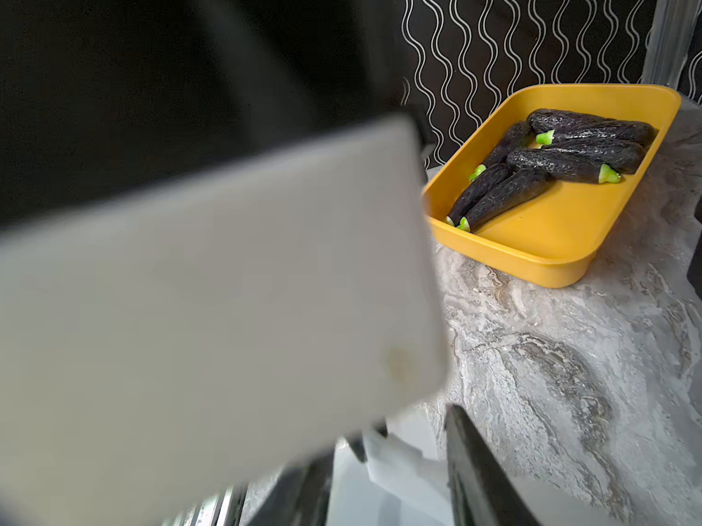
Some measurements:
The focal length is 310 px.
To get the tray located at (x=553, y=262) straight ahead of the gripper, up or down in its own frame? It's down in the gripper's frame.
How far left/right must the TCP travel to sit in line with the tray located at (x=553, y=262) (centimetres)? It's 17.5 centimeters right.
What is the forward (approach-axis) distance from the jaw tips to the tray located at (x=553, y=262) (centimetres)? Still 23.8 centimeters.
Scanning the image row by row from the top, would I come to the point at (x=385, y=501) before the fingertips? No.
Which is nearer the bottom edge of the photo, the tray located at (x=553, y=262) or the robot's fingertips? The robot's fingertips are closer to the bottom edge than the tray located at (x=553, y=262).
